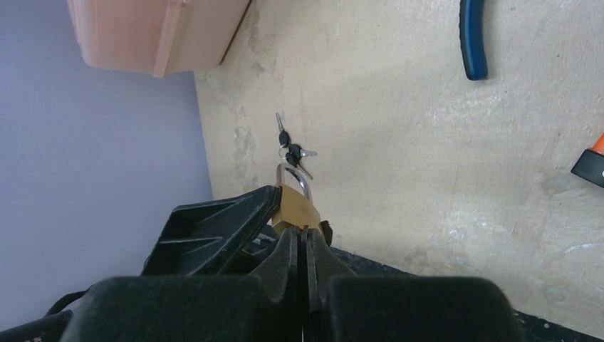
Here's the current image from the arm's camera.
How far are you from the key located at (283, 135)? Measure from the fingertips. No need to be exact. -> Around 312 millimetres, I'd say.
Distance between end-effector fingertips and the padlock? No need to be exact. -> About 14 millimetres.
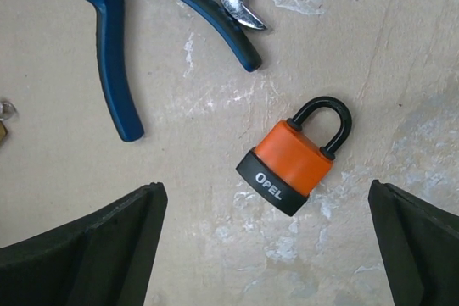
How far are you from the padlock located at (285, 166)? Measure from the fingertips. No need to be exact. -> Around 69 millimetres, I'd say.
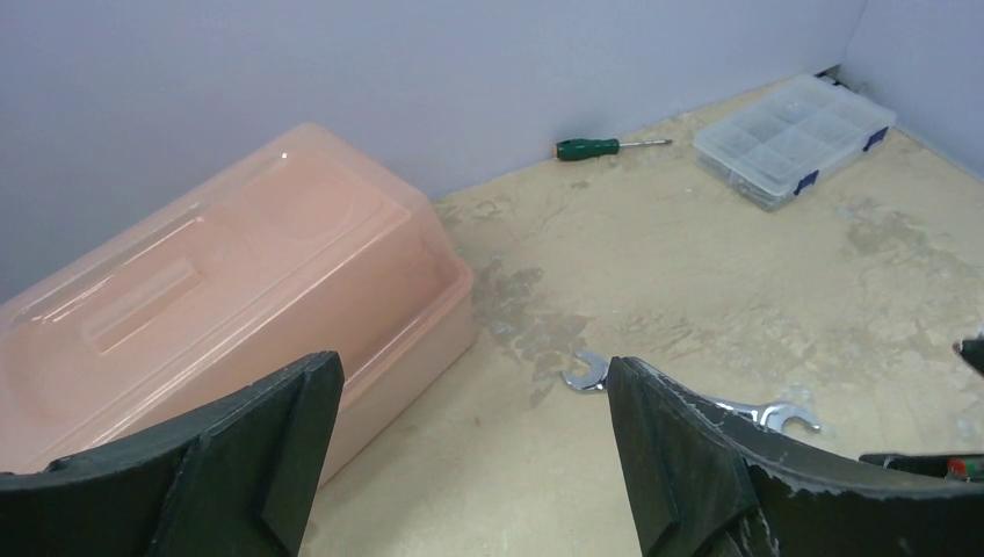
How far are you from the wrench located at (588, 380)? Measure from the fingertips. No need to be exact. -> Around 356 millimetres, I'd say.
